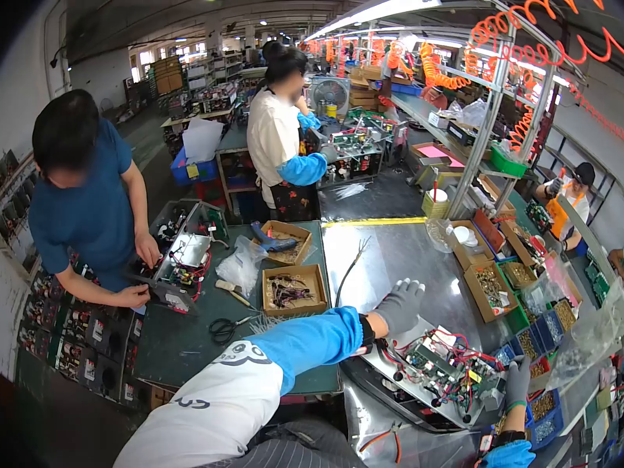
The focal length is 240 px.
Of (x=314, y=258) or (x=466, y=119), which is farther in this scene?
(x=466, y=119)

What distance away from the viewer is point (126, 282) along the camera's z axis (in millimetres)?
667

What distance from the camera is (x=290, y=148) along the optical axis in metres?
0.948

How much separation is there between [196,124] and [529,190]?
3.703 metres

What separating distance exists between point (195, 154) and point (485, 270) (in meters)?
2.223

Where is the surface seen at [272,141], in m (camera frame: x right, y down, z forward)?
(-0.161, -0.370, 0.905)

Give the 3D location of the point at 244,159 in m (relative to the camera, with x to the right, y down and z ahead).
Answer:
(-0.581, -0.639, 1.935)

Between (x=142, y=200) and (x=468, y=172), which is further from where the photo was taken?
(x=468, y=172)

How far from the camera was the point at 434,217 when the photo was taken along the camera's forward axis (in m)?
1.092

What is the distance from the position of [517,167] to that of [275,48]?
1.176m

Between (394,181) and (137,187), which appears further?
(394,181)

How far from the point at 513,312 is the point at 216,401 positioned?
108.5cm

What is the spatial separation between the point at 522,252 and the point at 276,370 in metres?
1.159

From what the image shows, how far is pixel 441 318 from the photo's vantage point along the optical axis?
76.2cm

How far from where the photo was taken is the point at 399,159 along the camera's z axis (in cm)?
146.3

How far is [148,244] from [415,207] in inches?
49.42

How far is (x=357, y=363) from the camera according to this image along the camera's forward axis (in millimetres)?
667

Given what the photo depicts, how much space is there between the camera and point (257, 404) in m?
0.217

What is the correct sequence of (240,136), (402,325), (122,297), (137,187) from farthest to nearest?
(240,136)
(137,187)
(122,297)
(402,325)

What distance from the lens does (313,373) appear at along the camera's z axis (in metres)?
0.659

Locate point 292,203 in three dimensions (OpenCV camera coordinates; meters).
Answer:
(-0.102, -0.157, 1.211)

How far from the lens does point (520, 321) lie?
2.197 ft

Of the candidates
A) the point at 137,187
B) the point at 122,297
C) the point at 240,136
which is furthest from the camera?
the point at 240,136
